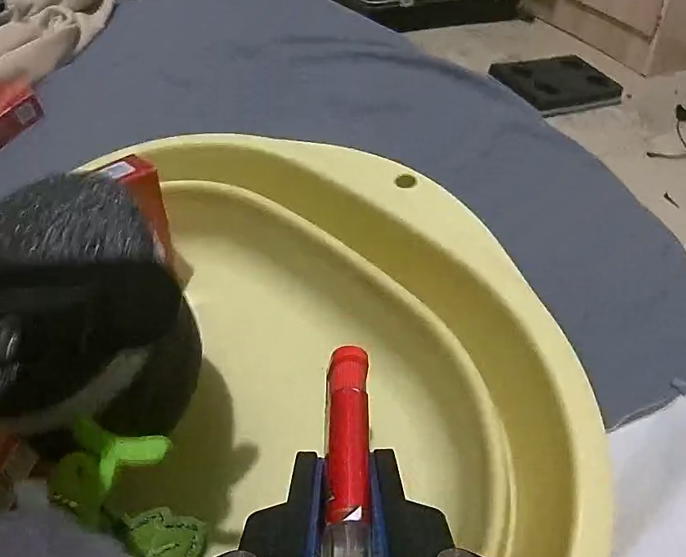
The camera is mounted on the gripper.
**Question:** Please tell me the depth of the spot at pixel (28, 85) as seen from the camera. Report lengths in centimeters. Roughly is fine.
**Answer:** around 32 cm

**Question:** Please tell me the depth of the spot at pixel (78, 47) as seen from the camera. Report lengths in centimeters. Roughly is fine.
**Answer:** around 35 cm

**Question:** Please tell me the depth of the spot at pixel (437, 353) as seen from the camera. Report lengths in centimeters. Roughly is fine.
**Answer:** around 15 cm

